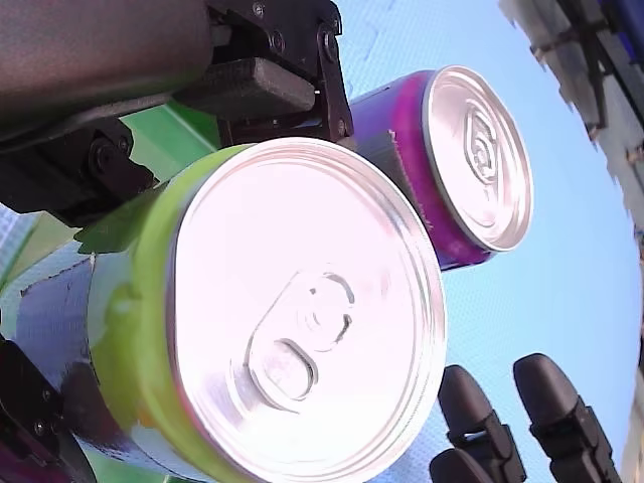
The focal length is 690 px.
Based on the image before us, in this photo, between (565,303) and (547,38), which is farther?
(547,38)

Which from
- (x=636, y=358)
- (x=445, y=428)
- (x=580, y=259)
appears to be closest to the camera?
(x=445, y=428)

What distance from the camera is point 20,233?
227 mm

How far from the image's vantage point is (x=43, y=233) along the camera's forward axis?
0.764ft

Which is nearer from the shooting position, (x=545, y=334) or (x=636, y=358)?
(x=545, y=334)

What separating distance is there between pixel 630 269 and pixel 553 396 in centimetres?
47.0

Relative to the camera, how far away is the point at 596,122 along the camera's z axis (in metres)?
1.90

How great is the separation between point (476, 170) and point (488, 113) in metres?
0.02

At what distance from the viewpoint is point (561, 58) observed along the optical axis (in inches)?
72.60

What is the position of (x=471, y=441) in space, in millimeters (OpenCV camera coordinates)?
(97, 82, 314)

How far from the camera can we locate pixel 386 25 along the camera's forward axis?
1.342ft

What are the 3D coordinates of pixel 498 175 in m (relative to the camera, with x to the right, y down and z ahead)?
(0.064, -0.029, 0.183)

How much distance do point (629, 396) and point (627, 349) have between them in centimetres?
5.2

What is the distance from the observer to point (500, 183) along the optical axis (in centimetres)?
18.3

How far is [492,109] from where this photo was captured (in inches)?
7.39

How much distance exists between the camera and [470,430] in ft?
1.02

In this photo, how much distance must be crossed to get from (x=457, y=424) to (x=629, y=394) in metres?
0.43

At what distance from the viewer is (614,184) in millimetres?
652

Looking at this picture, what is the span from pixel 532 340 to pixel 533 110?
8.12 inches

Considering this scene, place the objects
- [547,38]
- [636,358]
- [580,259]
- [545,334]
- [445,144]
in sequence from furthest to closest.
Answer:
[547,38] > [636,358] > [580,259] > [545,334] > [445,144]

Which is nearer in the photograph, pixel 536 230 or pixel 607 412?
pixel 536 230

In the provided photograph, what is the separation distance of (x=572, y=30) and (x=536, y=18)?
0.422 feet

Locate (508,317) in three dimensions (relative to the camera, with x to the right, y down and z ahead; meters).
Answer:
(0.162, 0.029, 0.446)
